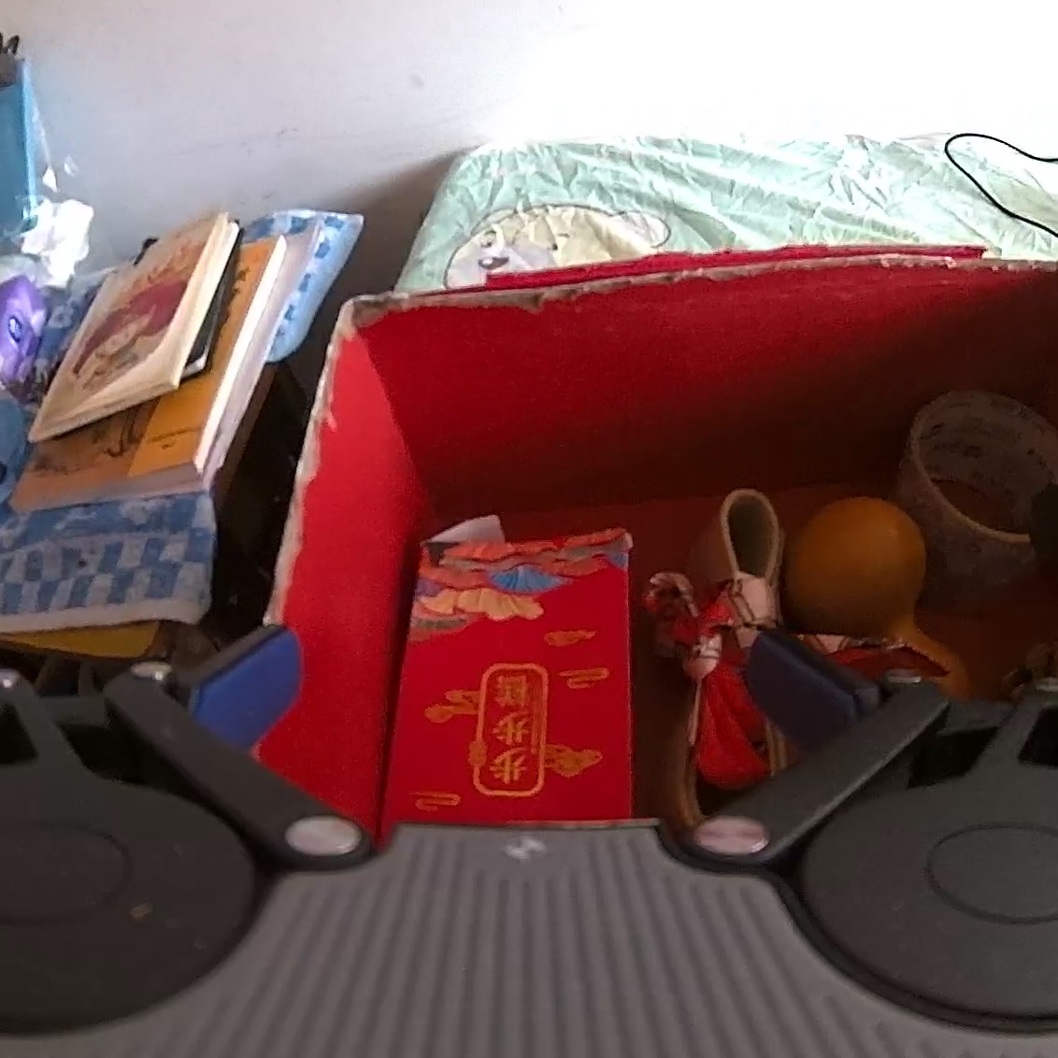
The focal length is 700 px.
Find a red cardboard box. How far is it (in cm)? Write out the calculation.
Position in the image: (516, 680)
Edge pixels: (400, 682), (630, 679)
Apparent size = √((630 − 400)² + (682 − 679)²) = 230 px
Real size ≈ 7.8 cm
Distance from the camera = focal length × real size ÷ apparent size = 700 × 7.8 ÷ 230 = 23.7 cm
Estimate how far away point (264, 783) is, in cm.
6.7
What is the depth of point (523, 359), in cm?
24.8
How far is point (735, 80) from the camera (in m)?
0.52
